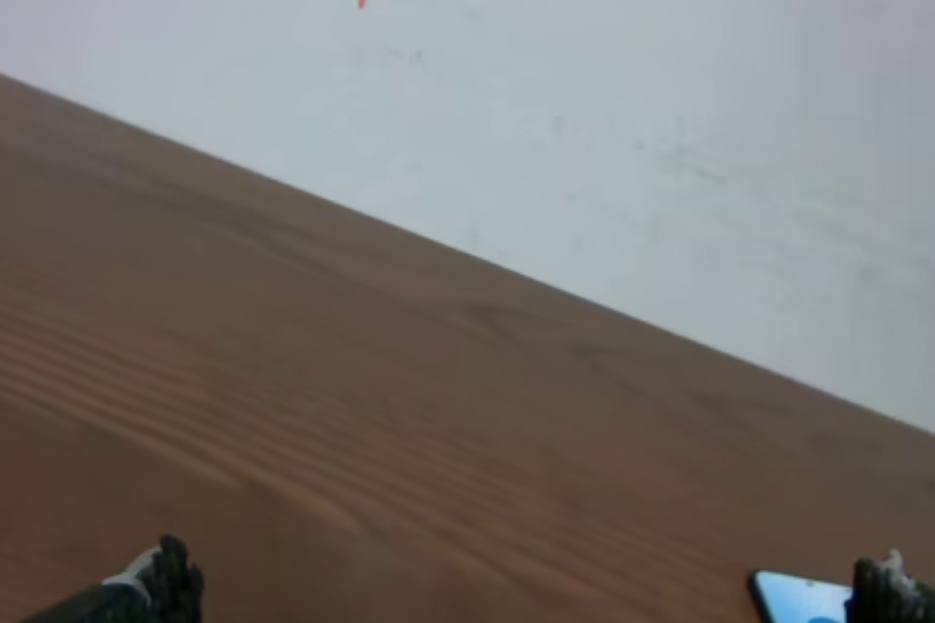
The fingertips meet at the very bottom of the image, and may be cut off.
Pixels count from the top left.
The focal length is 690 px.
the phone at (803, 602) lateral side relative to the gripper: right
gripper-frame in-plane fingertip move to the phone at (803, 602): right by 0.15 metres, down by 0.21 metres
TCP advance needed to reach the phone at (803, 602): 0.20 metres
